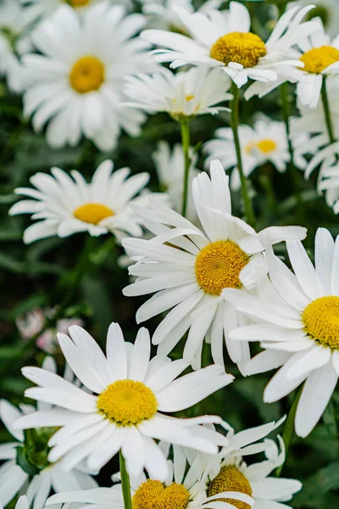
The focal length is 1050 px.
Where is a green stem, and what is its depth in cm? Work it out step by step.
Location: (239, 155)
Edges: (232, 82), (251, 225)
Size in pixels = sqrt((251 - 232)^2 + (225 - 82)^2) = 144 px
Physical size: about 7.3 cm
Depth = focal length * physical size / size in pixels = 1050 * 7.3 / 144 = 53.2 cm
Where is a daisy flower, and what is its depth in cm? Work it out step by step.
Location: (122, 403)
Edges: (25, 394), (220, 420)
Size in pixels = sqrt((220 - 25)^2 + (420 - 394)^2) = 197 px
Physical size: about 7.3 cm
Depth = focal length * physical size / size in pixels = 1050 * 7.3 / 197 = 38.9 cm
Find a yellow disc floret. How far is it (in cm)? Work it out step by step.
Location: (127, 402)
Edges: (97, 400), (157, 405)
Size in pixels = sqrt((157 - 97)^2 + (405 - 400)^2) = 60 px
Physical size: about 2.2 cm
Depth = focal length * physical size / size in pixels = 1050 * 2.2 / 60 = 38.5 cm
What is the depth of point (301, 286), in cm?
41.6
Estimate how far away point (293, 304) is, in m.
0.41
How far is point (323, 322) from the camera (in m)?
0.39
